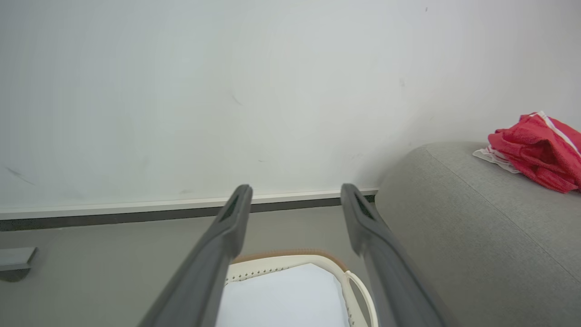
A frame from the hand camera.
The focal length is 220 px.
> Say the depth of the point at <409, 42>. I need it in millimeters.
517
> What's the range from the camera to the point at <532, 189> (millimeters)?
411
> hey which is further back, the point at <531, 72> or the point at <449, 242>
point at <531, 72>
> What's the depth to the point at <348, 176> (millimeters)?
743
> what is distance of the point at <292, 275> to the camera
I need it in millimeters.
476
